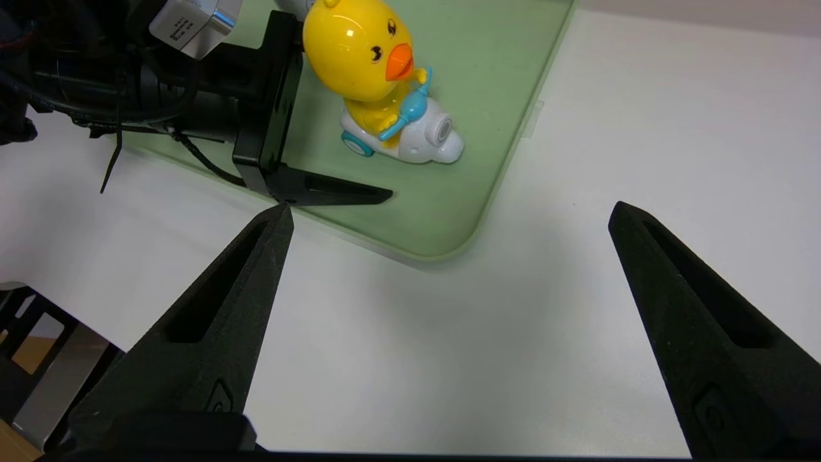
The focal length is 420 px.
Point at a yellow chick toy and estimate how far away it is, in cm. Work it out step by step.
Location: (357, 42)
Opposite edges: (326, 86), (402, 23)
Apparent size = √((402 - 326)² + (86 - 23)²) = 99 px
Actual size ≈ 5.3 cm
Distance from the camera = focal length · actual size / apparent size = 420 · 5.3 / 99 = 22.5 cm
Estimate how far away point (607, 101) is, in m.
0.279
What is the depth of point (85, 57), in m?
0.217
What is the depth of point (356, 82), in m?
0.224
